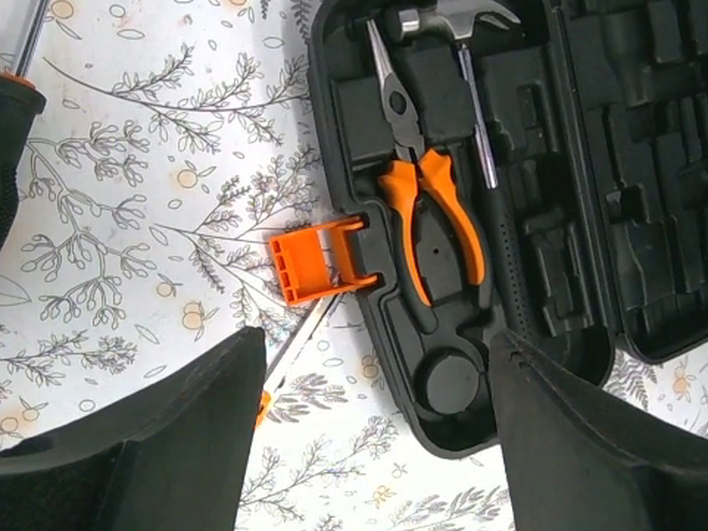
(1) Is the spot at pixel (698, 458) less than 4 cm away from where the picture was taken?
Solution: no
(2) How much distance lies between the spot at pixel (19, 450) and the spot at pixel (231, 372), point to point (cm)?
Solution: 4.7 cm
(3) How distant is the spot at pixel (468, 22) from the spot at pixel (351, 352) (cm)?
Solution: 18.9 cm
